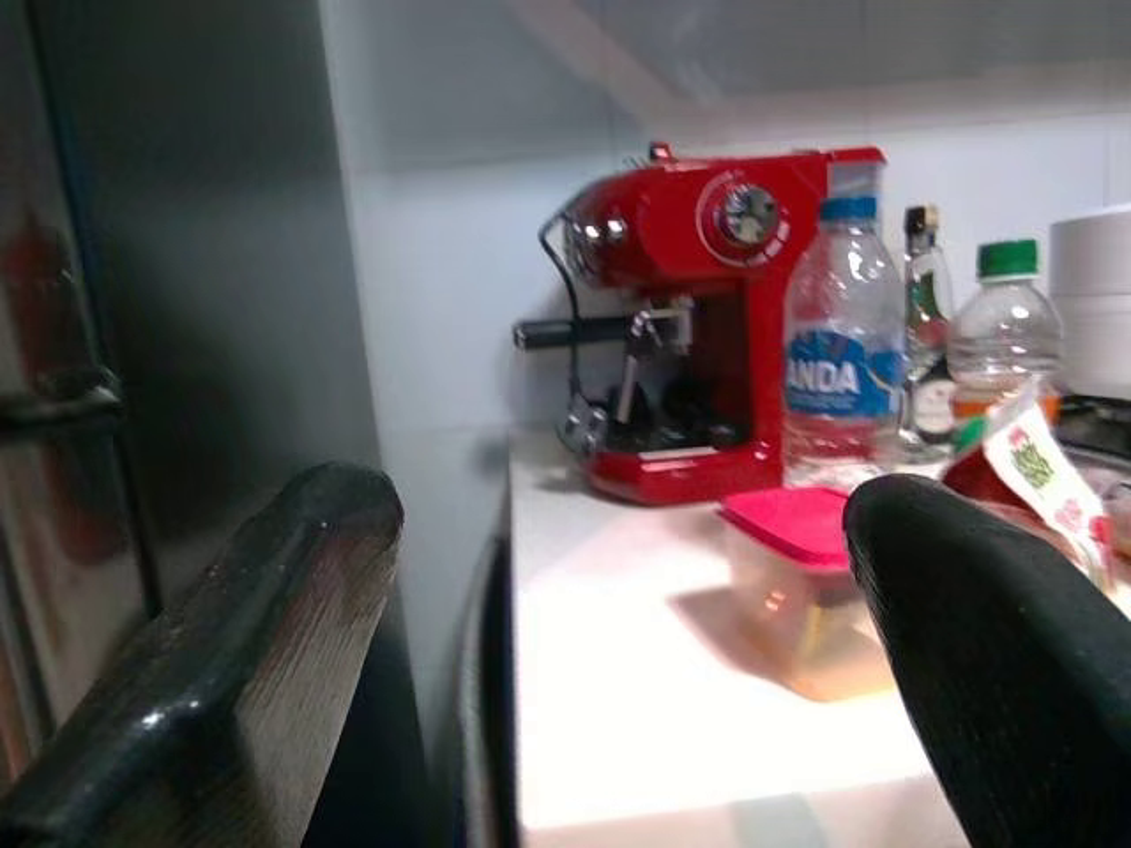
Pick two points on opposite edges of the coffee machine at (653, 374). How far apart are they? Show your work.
Physical size ≈ 28.3 cm
Edges: (614, 496), (724, 160)
Size in the image = sqrt((724 - 614)^2 + (496 - 160)^2) = 354 px
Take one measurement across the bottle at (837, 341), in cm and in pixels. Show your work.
Physical size ≈ 6.0 cm
Edges: (785, 341), (903, 343)
Size in the image = sqrt((903 - 785)^2 + (343 - 341)^2) = 118 px
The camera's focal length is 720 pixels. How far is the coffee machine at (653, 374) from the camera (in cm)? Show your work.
Depth = focal length * physical size / size in the image = 720 * 28.3 / 354 = 57.6 cm
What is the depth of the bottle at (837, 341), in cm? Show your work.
Depth = focal length * physical size / size in the image = 720 * 6.0 / 118 = 36.6 cm
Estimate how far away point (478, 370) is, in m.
0.785
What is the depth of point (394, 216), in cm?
75.5
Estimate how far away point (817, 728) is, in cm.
27.8
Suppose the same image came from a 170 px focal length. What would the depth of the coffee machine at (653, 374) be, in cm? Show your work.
Depth = focal length * physical size / size in the image = 170 * 28.3 / 354 = 13.6 cm
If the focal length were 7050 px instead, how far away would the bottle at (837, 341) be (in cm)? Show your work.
Depth = focal length * physical size / size in the image = 7050 * 6.0 / 118 = 358.5 cm
